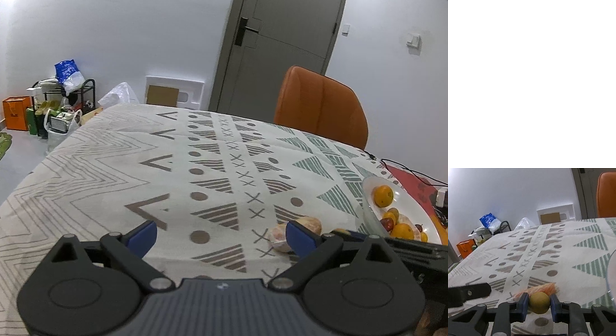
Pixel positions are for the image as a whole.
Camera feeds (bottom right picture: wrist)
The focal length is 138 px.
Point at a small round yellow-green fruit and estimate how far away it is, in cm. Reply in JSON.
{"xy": [539, 302], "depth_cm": 11.9}
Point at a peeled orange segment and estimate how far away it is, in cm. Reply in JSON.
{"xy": [542, 287], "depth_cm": 19.6}
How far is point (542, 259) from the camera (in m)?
0.278
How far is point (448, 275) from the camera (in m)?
0.358
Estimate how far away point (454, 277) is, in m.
0.330
